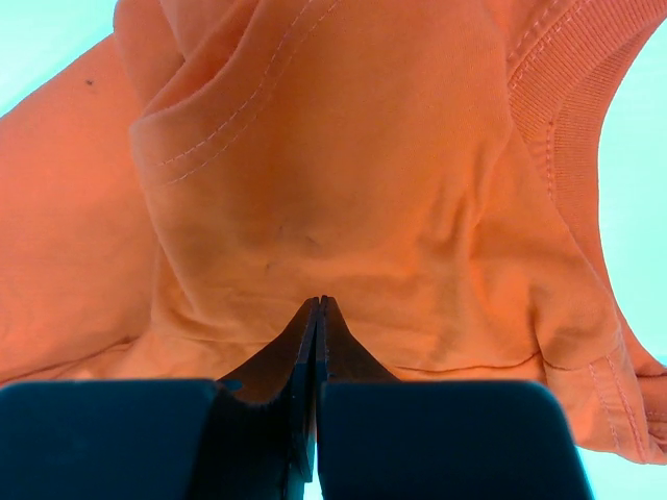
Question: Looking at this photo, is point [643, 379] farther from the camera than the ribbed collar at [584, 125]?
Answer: Yes.

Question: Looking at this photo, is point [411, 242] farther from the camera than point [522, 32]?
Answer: Yes.

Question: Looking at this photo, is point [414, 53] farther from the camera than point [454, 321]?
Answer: No.

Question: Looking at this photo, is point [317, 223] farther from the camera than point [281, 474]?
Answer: Yes.

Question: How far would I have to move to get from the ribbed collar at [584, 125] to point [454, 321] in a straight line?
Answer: 8.6 cm.

